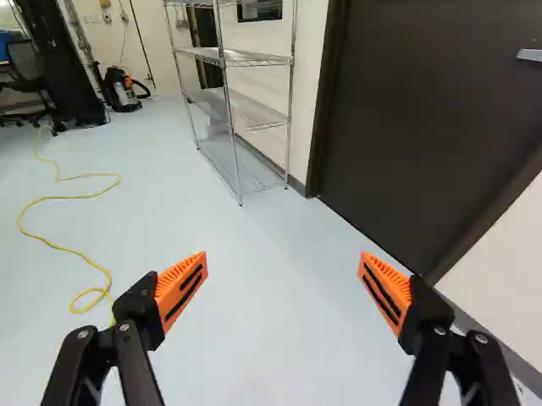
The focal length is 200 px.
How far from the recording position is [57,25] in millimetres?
1967

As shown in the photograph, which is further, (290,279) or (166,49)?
(166,49)

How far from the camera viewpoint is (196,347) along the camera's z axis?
2.616 feet

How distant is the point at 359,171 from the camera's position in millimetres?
1143

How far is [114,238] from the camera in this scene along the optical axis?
1215mm

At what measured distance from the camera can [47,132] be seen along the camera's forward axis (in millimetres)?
2552

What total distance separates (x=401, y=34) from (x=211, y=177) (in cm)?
149.9

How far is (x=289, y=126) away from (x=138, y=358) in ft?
4.586

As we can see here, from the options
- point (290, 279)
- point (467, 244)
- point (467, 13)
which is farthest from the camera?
point (290, 279)

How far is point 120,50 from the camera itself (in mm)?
3424

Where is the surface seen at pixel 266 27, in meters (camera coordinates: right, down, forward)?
(-0.075, -1.149, 1.242)

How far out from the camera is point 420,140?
2.751ft

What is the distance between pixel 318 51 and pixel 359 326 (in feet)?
4.284

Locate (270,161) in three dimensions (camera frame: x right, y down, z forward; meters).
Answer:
(-0.072, -0.450, 1.833)

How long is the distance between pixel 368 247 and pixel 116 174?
2132 millimetres

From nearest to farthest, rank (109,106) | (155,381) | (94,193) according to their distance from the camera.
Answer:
(155,381), (94,193), (109,106)

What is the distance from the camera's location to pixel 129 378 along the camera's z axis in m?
0.081

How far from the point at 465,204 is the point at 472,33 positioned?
0.579 m

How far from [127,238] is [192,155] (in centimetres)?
112.6

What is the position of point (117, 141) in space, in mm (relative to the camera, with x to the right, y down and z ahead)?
(-1891, -820, 2347)

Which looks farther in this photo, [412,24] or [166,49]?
[166,49]

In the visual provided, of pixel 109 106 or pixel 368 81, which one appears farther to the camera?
pixel 109 106

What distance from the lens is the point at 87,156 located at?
2044 mm
